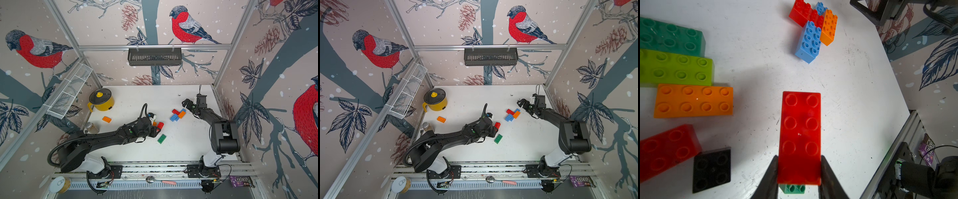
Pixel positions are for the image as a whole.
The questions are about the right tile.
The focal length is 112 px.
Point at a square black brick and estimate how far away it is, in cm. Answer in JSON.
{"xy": [711, 169], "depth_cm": 11.2}
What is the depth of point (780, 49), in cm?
20.6
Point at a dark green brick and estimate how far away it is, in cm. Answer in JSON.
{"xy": [670, 36], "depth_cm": 11.9}
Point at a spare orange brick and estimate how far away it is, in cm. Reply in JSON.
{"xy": [693, 101], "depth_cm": 11.7}
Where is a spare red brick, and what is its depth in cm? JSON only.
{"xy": [666, 151], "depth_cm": 10.0}
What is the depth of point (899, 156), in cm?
31.7
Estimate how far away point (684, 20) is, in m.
0.143
